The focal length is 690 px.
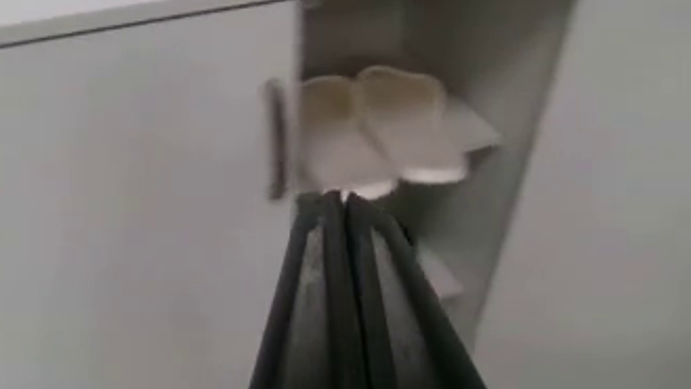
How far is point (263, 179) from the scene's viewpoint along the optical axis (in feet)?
1.525

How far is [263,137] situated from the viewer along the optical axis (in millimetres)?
443

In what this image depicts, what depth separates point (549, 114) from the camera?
574 millimetres

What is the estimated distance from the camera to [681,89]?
537mm

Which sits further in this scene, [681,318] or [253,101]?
[681,318]

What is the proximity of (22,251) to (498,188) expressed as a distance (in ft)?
1.496

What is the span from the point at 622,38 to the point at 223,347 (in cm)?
38.4

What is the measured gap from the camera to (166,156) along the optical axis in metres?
0.416

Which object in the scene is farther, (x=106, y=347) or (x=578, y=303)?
(x=578, y=303)

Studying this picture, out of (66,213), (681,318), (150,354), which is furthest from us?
(681,318)

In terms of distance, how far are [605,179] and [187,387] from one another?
15.54 inches

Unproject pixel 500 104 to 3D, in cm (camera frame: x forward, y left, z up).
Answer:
(66.5, -14.3, 8.3)

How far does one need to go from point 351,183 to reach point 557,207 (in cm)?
19.6

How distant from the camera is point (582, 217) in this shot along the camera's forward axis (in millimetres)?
631

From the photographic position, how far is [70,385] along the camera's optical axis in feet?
1.614

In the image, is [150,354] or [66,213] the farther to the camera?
[150,354]

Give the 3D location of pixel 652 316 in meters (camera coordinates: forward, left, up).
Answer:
(0.672, -0.290, -0.117)

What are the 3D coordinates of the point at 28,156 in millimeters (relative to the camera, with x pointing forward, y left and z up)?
(371, 177, 21)

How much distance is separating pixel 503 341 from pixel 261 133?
43.3 cm

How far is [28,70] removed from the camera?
13.56 inches

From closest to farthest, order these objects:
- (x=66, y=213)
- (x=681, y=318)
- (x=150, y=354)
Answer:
(x=66, y=213) → (x=150, y=354) → (x=681, y=318)

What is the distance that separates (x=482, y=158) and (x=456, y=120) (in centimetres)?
5.3

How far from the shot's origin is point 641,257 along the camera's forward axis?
2.088 feet
